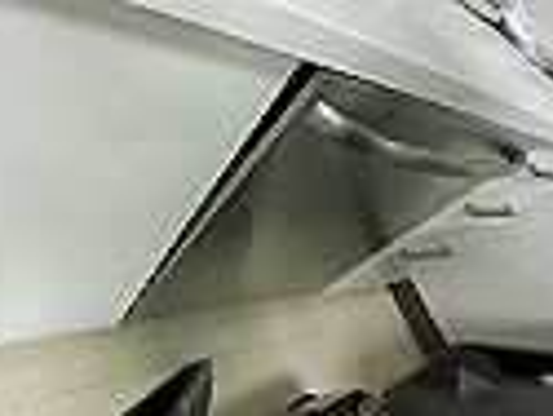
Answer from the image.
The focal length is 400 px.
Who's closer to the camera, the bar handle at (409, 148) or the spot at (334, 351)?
The bar handle at (409, 148).
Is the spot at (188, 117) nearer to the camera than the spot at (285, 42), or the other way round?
The spot at (285, 42).
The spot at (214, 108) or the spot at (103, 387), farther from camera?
The spot at (103, 387).
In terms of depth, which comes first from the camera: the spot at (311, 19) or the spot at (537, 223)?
The spot at (311, 19).
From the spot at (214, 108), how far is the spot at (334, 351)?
About 106.8 centimetres.
